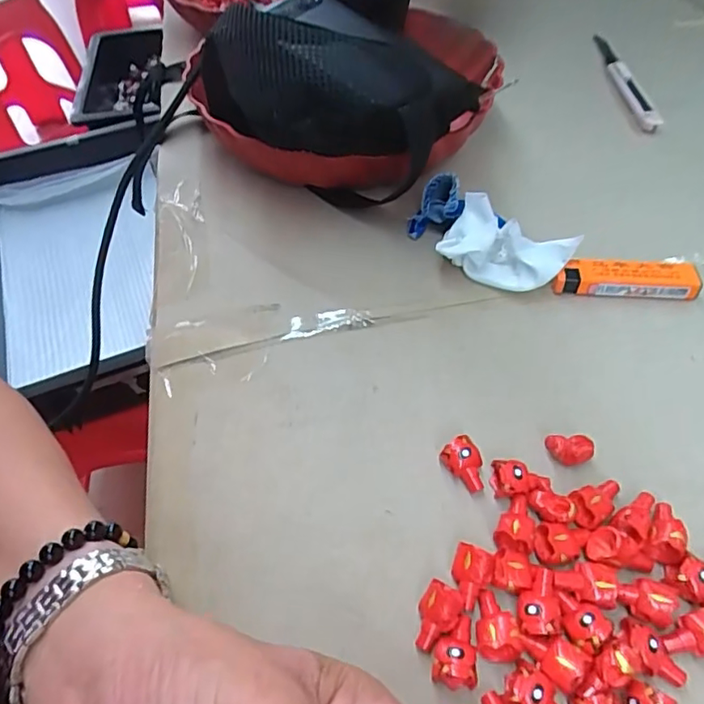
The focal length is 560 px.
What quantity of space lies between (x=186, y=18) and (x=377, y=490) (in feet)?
1.688

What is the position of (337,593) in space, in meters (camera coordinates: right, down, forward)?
(-0.007, 0.105, 0.245)

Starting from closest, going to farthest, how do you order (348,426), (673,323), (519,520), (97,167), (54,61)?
(519,520) → (348,426) → (673,323) → (97,167) → (54,61)

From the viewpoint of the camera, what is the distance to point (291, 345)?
0.325 m

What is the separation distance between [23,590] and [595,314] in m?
0.310

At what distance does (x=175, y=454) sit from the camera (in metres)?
0.292

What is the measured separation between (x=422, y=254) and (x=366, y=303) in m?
0.062

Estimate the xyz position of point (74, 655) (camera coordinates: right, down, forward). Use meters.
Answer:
(-0.087, 0.095, 0.176)

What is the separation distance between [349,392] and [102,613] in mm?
154

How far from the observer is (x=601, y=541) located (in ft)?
0.789

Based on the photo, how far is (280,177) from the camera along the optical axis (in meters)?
0.401

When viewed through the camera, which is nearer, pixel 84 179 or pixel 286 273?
pixel 286 273

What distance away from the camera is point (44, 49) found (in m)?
1.535

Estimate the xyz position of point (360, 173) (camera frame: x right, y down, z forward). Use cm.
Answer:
(0.6, -12.1, 38.2)

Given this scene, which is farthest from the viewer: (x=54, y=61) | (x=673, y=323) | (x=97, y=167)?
(x=54, y=61)

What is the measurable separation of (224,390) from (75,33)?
4.882 ft

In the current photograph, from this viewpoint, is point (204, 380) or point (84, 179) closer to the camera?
point (204, 380)

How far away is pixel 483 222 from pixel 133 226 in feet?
1.649

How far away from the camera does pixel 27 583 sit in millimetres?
204

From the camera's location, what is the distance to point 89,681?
0.550ft

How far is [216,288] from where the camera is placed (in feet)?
1.159

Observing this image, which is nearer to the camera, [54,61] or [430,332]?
[430,332]

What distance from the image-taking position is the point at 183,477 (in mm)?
281
